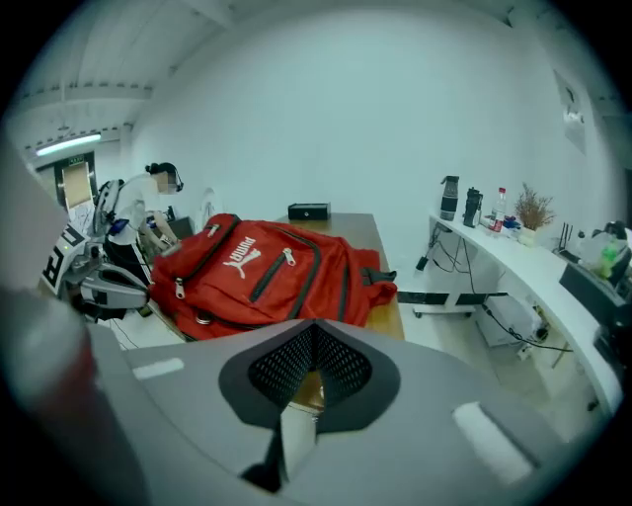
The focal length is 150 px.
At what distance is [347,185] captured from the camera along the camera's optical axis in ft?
2.91

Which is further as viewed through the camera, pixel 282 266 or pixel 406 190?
pixel 406 190

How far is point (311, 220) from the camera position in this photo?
0.84 metres

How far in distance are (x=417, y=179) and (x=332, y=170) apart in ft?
1.73

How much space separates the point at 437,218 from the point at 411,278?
18.92 inches

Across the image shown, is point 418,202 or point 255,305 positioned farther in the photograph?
point 418,202

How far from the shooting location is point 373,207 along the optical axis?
0.90 m

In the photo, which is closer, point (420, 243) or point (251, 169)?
point (420, 243)

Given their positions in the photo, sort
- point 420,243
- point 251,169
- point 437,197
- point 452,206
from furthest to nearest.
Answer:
point 251,169 > point 420,243 > point 437,197 > point 452,206

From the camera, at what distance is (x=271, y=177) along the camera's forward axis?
3.289 feet

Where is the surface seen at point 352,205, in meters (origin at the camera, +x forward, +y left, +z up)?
(0.930, -0.232, 0.292)

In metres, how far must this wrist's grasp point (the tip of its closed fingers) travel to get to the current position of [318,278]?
0.16

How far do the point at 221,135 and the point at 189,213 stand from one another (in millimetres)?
1010

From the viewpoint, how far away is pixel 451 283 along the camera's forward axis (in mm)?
906

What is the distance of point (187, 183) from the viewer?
1269mm

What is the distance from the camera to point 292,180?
0.97 m

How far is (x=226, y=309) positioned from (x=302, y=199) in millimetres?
926

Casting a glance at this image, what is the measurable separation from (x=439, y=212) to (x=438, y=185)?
173mm

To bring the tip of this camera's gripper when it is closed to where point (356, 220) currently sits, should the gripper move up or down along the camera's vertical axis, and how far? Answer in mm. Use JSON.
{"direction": "up", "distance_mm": 212}

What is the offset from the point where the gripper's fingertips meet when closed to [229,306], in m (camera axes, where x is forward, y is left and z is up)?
(0.091, 0.123, -0.032)

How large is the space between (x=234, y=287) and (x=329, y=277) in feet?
0.55

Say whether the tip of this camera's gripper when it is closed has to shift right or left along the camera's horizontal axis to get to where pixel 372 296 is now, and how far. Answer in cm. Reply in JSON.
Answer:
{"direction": "right", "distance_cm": 10.0}

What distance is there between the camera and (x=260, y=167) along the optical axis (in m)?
0.99

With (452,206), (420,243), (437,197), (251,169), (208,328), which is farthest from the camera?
(251,169)

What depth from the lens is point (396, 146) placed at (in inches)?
27.89

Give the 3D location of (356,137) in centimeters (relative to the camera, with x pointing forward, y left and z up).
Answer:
(75.3, -24.3, 67.0)

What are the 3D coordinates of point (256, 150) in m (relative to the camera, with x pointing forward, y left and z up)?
(0.944, 0.444, 0.736)
